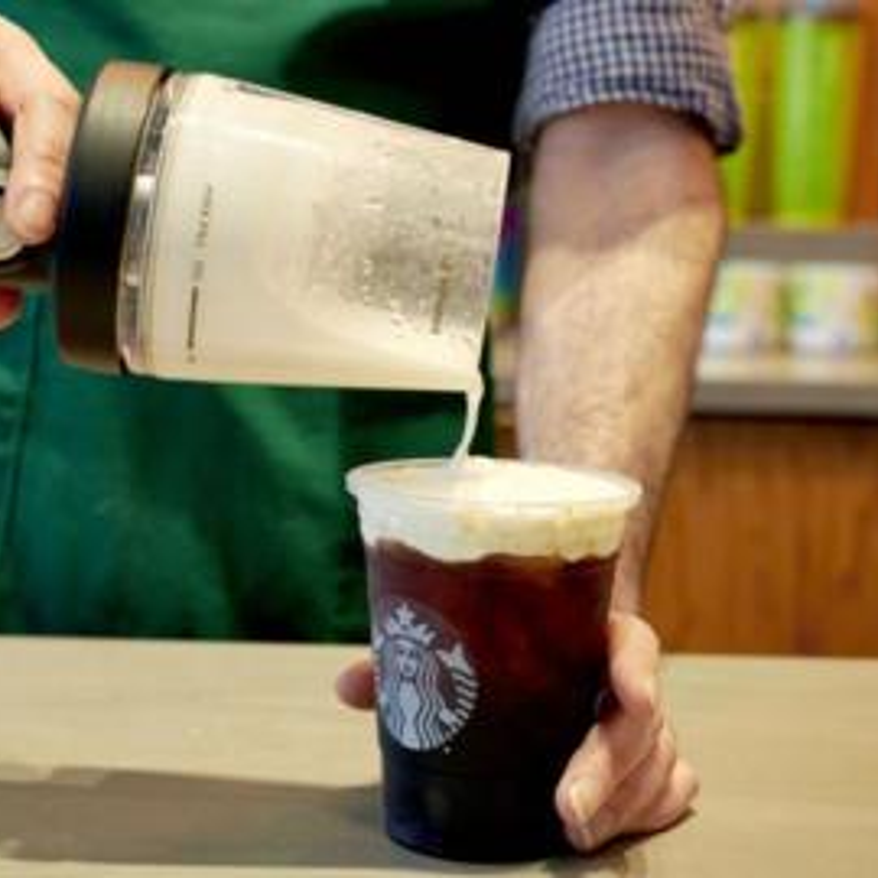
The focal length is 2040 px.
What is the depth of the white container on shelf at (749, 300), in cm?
247.7
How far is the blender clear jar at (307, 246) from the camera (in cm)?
83.3
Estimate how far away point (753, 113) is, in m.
2.629
